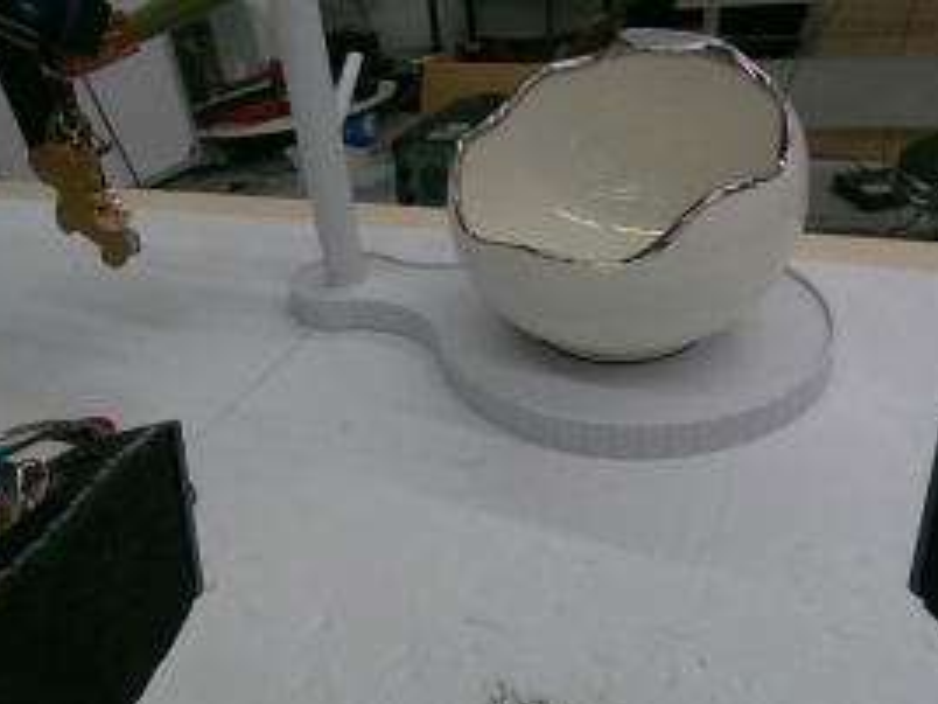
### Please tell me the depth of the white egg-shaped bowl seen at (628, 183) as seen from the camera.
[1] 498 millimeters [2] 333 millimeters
[2]

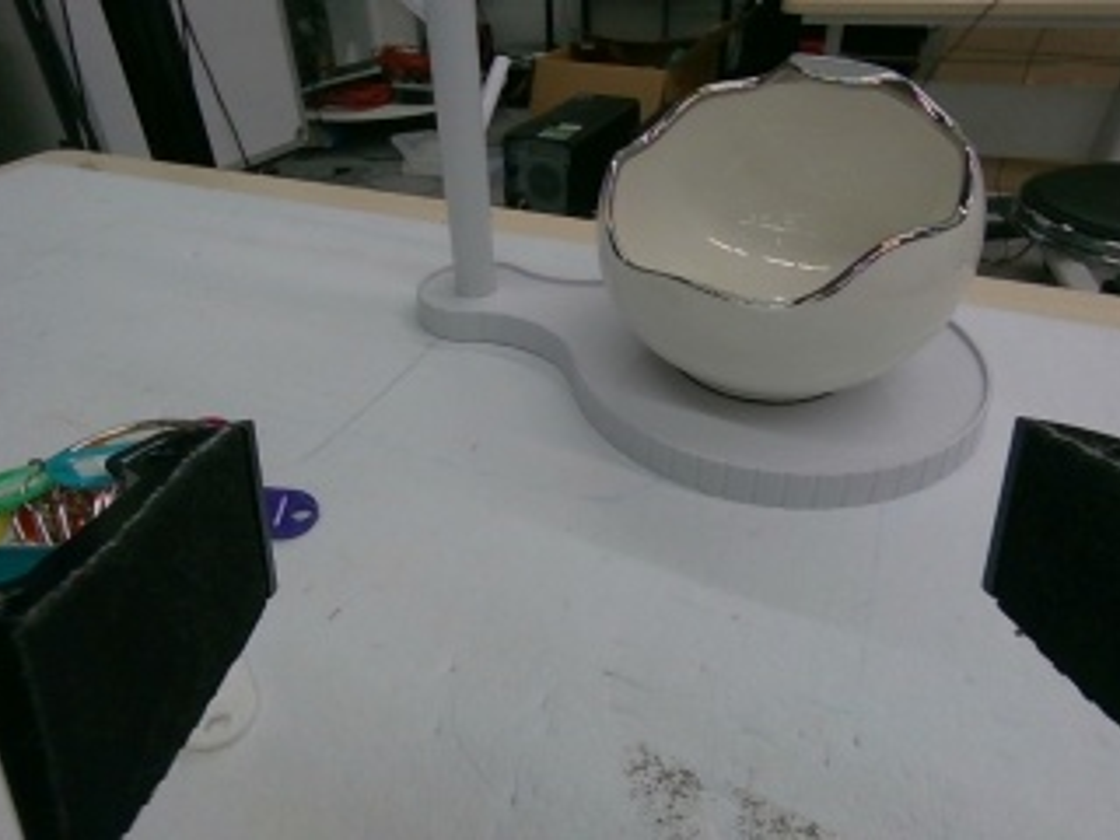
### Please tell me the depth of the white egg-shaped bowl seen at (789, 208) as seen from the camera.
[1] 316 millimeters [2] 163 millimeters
[1]

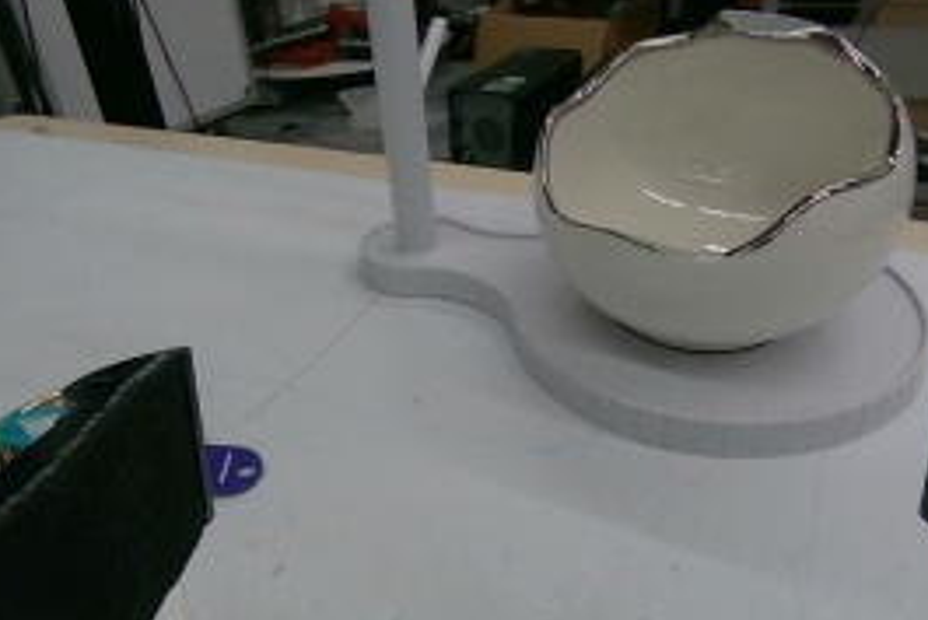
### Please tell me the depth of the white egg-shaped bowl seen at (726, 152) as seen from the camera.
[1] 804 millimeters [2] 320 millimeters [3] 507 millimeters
[2]

